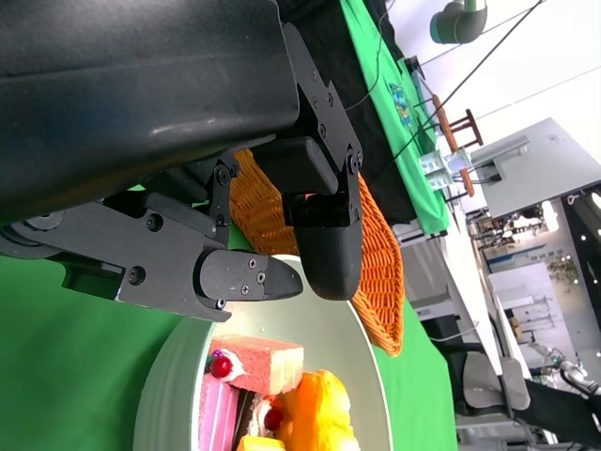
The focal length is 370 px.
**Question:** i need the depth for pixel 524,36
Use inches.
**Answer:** 65.6 in.

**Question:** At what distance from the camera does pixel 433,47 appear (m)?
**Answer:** 1.821 m.

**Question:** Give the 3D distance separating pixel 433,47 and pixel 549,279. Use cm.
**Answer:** 433.9 cm.

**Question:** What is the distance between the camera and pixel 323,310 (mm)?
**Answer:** 338 mm.

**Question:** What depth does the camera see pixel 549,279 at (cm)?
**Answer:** 487.8 cm.

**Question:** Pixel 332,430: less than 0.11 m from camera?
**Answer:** Nope.

